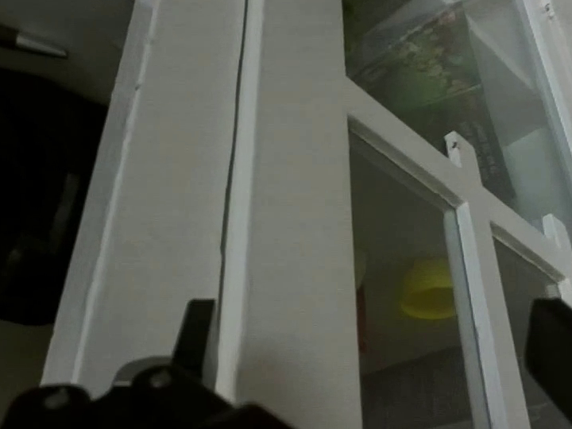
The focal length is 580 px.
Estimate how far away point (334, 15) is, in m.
0.313
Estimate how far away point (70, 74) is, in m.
0.316
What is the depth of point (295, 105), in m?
0.257
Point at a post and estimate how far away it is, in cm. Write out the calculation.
Location: (174, 151)
Opposite edges: (98, 155), (226, 187)
Size in the image = √((226 − 98)² + (187 − 155)²) = 132 px
Actual size ≈ 4.8 cm
Distance = focal length × actual size / size in the image = 580 × 4.8 / 132 = 21.1 cm
